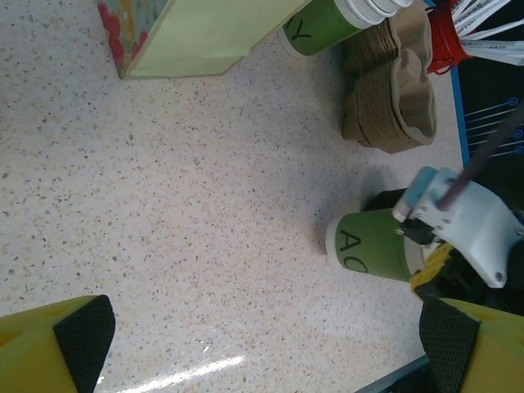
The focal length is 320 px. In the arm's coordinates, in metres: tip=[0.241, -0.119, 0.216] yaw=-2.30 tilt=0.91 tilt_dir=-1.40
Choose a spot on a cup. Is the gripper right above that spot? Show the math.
Cup: at (363, 241)
Where the gripper would land: (107, 277)
Offset right in the image ≈ 0.225 m
Offset up in the image ≈ 0.033 m
Image right, in the arm's axes = (cos(yaw), sin(yaw)) = (cos(-2.30), sin(-2.30)) = (-0.666, -0.746)
Image up, in the arm's axes = (-sin(yaw), cos(yaw)) = (0.746, -0.666)
Move = offset right * image right + offset up * image up = 0.225 * (-0.666, -0.746) + 0.033 * (0.746, -0.666) = (-0.125, -0.190) m
Goal = tip + move = (0.241, -0.119) + (-0.125, -0.190) = (0.116, -0.309) m
Length of the move = sqrt((-0.125)^2 + (-0.190)^2) = 0.227 m
Lined up (within 0.02 m)? 0.227 >= 0.02, so no
